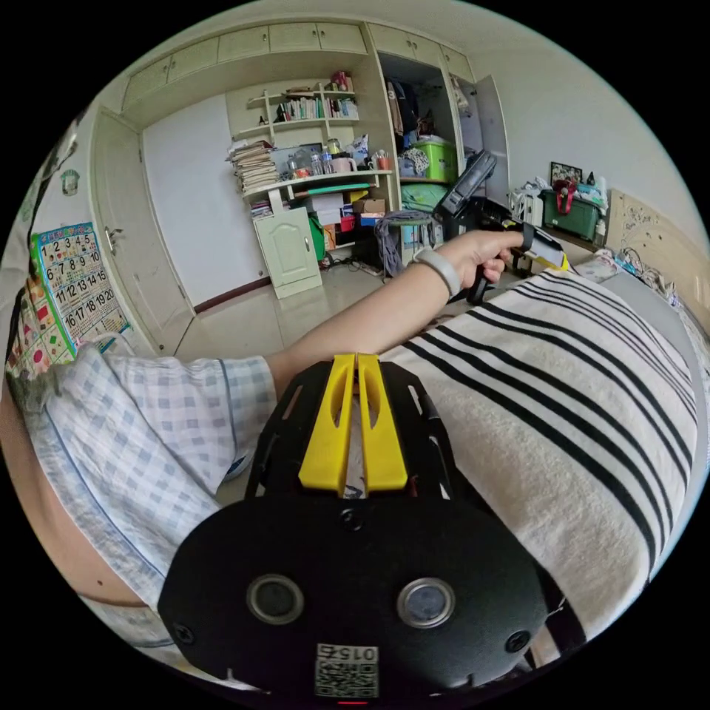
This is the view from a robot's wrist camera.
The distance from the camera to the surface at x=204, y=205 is 1.2 m.
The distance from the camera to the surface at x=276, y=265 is 1.4 m.
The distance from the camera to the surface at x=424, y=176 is 1.4 m.
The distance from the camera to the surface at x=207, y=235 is 1.4 m.
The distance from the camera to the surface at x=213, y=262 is 1.6 m.
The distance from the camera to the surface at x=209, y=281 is 1.7 m.
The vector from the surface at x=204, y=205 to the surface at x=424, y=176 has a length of 2.0 m.
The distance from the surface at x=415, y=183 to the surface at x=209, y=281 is 2.1 m.
